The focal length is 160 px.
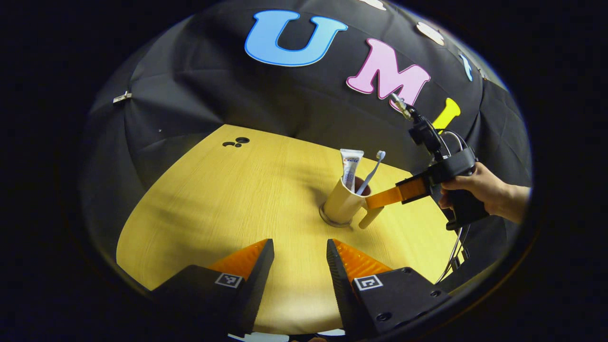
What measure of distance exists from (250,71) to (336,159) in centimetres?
52.8

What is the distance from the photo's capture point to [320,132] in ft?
2.120

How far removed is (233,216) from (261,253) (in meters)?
0.200

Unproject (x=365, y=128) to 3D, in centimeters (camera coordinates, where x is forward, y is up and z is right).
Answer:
(61.9, 24.7, 27.9)

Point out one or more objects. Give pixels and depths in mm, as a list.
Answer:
- pale blue toothbrush [366, 182]: 317 mm
- beige cup [341, 205]: 311 mm
- grey coaster [327, 221]: 339 mm
- white toothpaste tube [350, 164]: 311 mm
- yellow wooden table [228, 200]: 305 mm

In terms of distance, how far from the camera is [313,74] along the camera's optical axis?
0.430 meters

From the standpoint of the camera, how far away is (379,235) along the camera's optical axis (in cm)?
34.0

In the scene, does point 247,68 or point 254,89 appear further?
point 254,89

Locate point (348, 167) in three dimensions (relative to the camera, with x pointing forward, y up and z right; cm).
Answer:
(31.3, 2.3, 9.7)

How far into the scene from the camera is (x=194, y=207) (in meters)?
0.254

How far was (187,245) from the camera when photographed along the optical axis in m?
0.186

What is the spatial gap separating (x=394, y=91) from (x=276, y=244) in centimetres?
72.7

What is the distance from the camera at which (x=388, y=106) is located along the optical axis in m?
0.518

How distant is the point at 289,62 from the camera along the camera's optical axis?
38.4 centimetres

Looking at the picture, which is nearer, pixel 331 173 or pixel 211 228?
pixel 211 228

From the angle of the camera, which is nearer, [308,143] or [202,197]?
[202,197]

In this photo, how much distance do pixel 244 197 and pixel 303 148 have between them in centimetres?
37.5

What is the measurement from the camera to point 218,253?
0.202 meters
